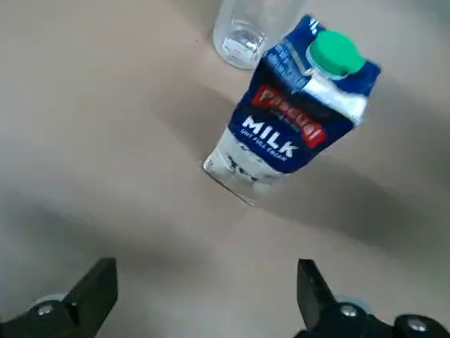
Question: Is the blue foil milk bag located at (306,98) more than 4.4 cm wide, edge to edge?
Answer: yes

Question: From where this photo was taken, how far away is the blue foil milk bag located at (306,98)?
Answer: 18.1 cm

